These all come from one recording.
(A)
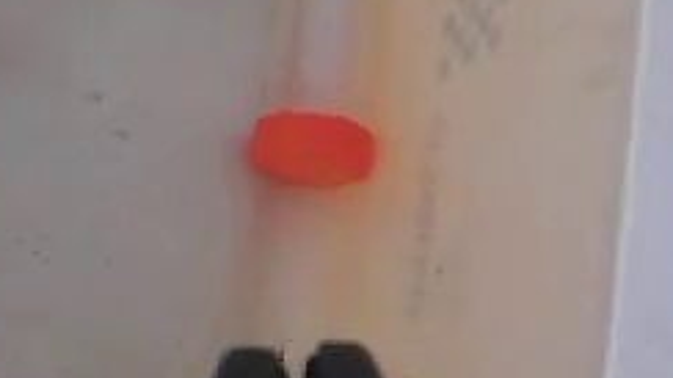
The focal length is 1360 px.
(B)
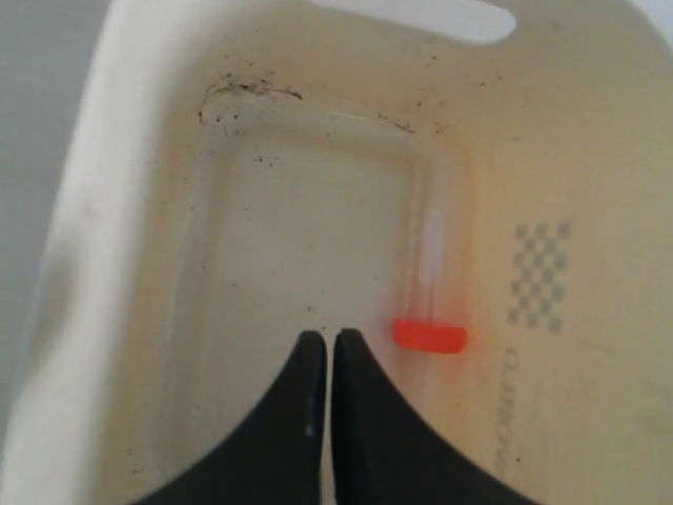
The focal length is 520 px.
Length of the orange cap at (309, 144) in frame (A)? Looks like 1.5 in.
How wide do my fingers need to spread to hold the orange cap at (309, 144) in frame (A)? Somewhere near 0.9 in.
